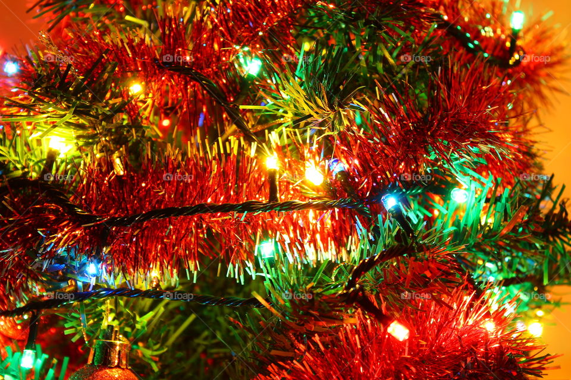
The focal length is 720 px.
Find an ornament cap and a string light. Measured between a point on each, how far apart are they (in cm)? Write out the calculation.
Ornament cap: at (110, 352), depth ≈ 36.1 cm
String light: at (30, 344), depth ≈ 35.7 cm
Difference in the image plane ≈ 3.9 cm
Depth difference = 36.1 - 35.7 = 0.4 cm
Distance = √(difference in the image plane² + depth difference²) = √(3.9² + 0.4²) = 3.9 cm
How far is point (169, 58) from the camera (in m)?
0.387
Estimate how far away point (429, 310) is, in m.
0.333
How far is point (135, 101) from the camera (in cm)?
39.7
